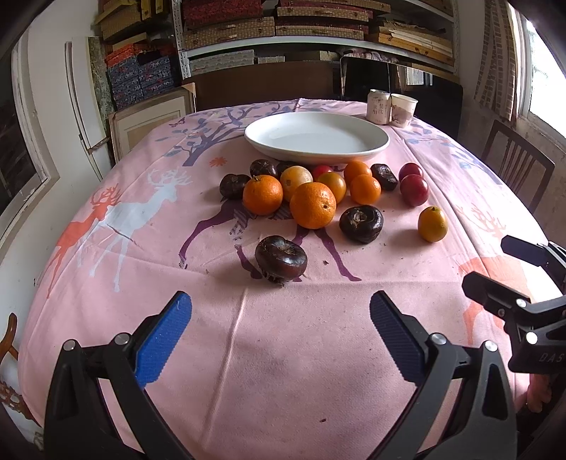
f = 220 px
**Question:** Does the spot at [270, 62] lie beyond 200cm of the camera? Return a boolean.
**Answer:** False

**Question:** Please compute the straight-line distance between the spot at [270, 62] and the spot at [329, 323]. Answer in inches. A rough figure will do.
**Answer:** I get 54in.

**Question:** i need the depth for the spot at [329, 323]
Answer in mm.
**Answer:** Approximately 146mm.

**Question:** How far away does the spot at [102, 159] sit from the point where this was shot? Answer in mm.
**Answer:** Close to 1046mm.

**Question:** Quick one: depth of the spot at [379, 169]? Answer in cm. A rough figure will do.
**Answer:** Depth: 26cm.

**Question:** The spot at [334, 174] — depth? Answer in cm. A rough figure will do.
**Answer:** 24cm.

